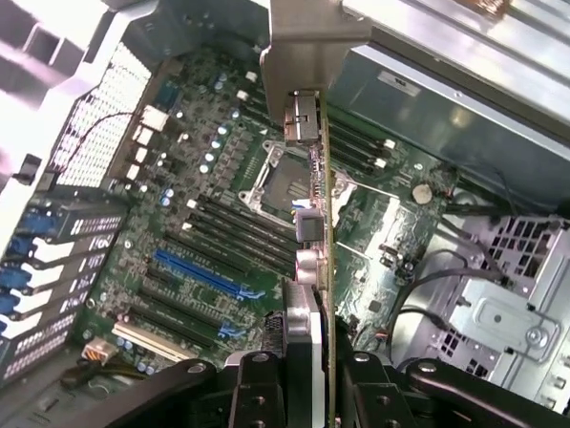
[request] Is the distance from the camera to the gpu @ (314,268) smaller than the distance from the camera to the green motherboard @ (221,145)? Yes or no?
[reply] yes
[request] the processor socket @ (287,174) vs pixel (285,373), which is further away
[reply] the processor socket @ (287,174)
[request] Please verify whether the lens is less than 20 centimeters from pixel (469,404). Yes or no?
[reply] yes
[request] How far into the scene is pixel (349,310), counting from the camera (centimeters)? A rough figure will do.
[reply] 38 centimeters
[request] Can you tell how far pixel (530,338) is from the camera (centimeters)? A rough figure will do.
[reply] 30 centimeters
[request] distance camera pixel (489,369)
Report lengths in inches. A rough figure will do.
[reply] 12 inches
